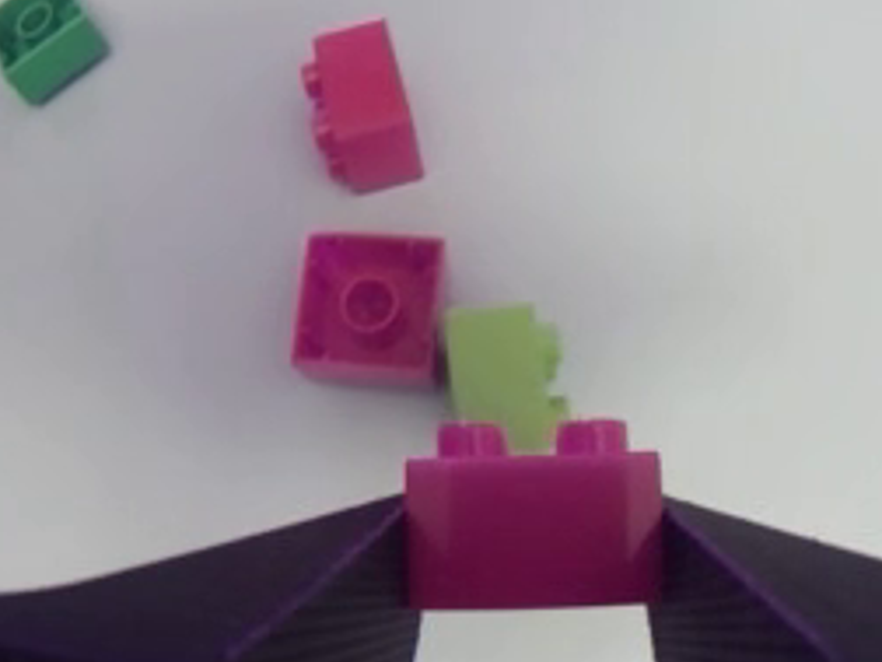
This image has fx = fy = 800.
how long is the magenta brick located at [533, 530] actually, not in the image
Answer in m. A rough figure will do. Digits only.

0.03

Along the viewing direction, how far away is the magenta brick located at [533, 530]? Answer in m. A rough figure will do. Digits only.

0.09

